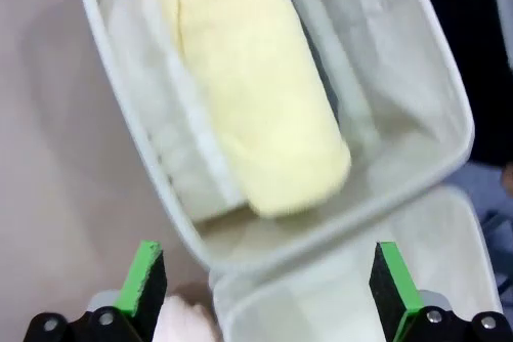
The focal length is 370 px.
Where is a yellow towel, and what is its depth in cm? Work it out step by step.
Location: (246, 78)
Edge pixels: (193, 79), (303, 31)
Apparent size = sqrt((303 - 193)^2 + (79 - 31)^2) = 120 px
Real size ≈ 7.7 cm
Depth = focal length * real size / apparent size = 370 * 7.7 / 120 = 23.7 cm
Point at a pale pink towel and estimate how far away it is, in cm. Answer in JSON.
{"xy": [184, 338], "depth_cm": 28.2}
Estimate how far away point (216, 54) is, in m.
0.222
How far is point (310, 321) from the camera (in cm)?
36.0
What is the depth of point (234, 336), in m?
0.232
